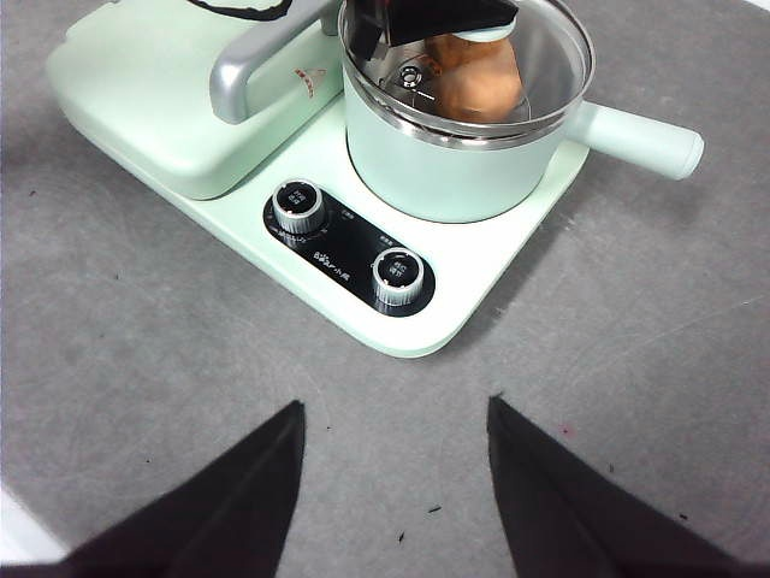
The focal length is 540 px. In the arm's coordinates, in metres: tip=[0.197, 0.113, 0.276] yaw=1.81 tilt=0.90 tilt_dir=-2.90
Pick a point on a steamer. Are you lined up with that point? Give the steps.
Steamer: pixel (463, 169)
Where the gripper would land if lowered vertically: (389, 540)
Gap right in the image ≈ 0.040 m
Gap up in the image ≈ 0.190 m
Image right, in the arm's axes = (cos(yaw), sin(yaw)) = (cos(1.81), sin(1.81)) = (-0.237, 0.972)
Image up, in the arm's axes = (-sin(yaw), cos(yaw)) = (-0.972, -0.237)
Move = gap right × image right + gap up × image up = 0.040 × (-0.237, 0.972) + 0.190 × (-0.972, -0.237) = (-0.194, -0.006) m
Goal = tip + move = (0.197, 0.113) + (-0.194, -0.006) = (0.003, 0.107) m
Length of the move = √((-0.194)² + (-0.006)²) = 0.194 m
Lined up (within 0.02 m)? 0.194 ≥ 0.02, so no
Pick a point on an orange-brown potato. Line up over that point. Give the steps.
Orange-brown potato: pixel (475, 75)
Where the gripper would land if lowered vertically: (389, 540)
Gap right in the image ≈ 0.049 m
Gap up in the image ≈ 0.250 m
Image right, in the arm's axes = (cos(yaw), sin(yaw)) = (cos(1.81), sin(1.81)) = (-0.237, 0.972)
Image up, in the arm's axes = (-sin(yaw), cos(yaw)) = (-0.972, -0.237)
Move = gap right × image right + gap up × image up = 0.049 × (-0.237, 0.972) + 0.250 × (-0.972, -0.237) = (-0.255, -0.012) m
Goal = tip + move = (0.197, 0.113) + (-0.255, -0.012) = (-0.058, 0.101) m
Length of the move = √((-0.255)² + (-0.012)²) = 0.255 m
Lined up to begin with (within 0.02 m)? 0.255 ≥ 0.02, so no
